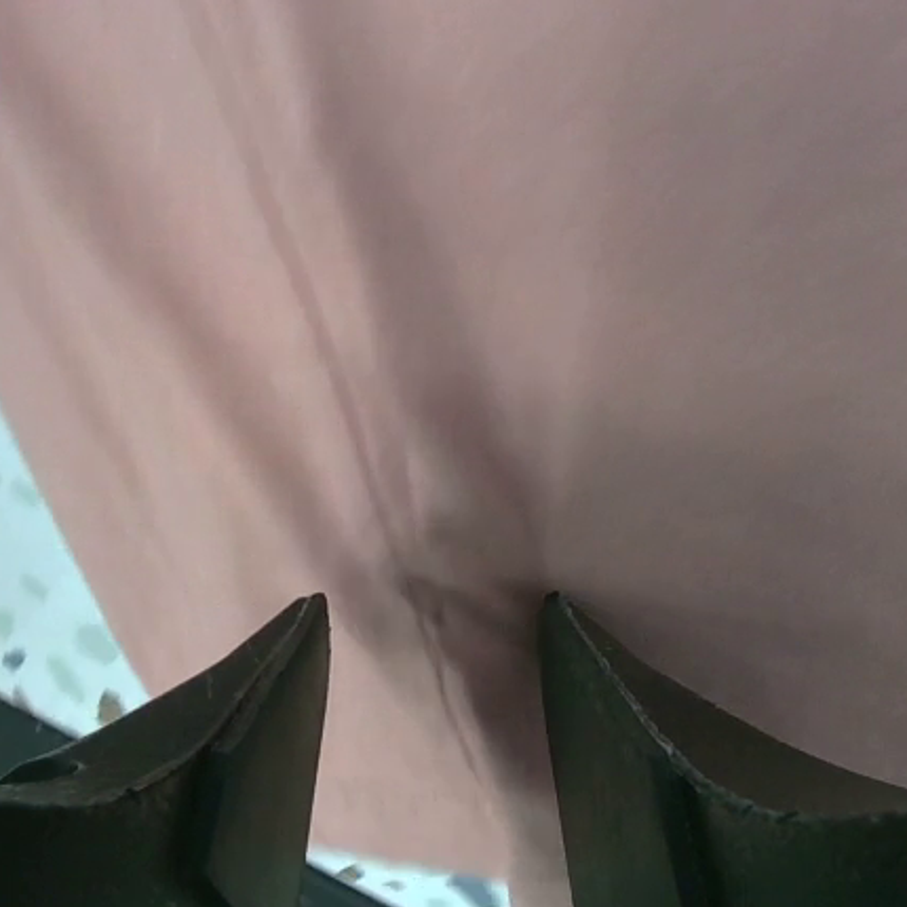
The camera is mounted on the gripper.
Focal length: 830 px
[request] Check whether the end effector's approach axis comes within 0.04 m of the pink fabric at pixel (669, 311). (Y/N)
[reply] N
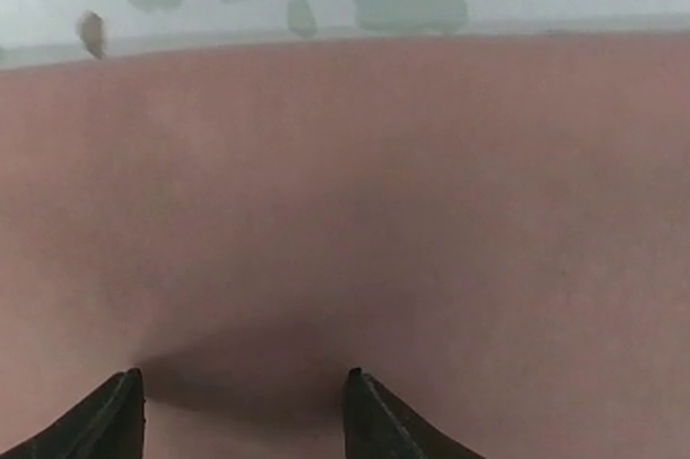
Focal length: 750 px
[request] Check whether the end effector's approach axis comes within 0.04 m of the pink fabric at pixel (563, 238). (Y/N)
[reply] N
